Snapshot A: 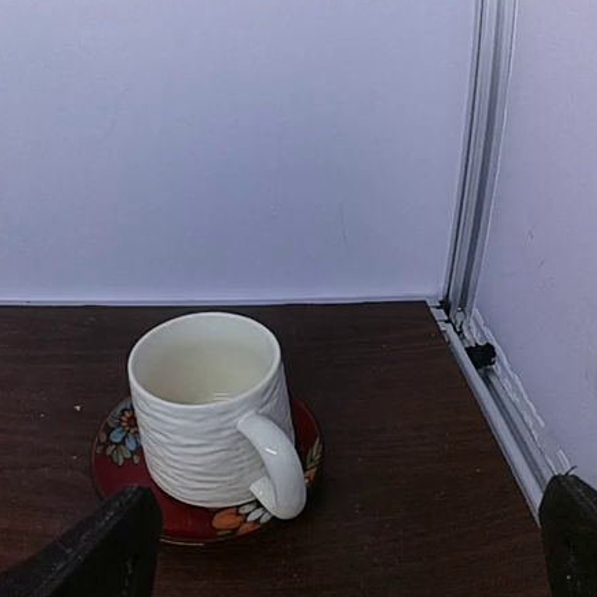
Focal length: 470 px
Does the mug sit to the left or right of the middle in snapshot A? Left.
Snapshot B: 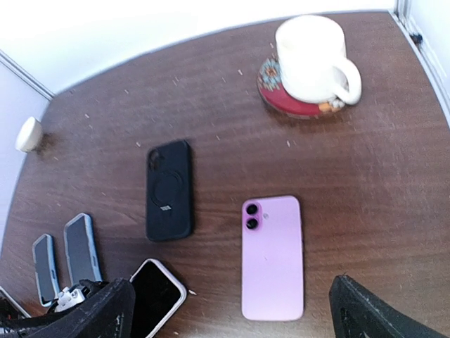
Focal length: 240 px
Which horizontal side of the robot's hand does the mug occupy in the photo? Right.
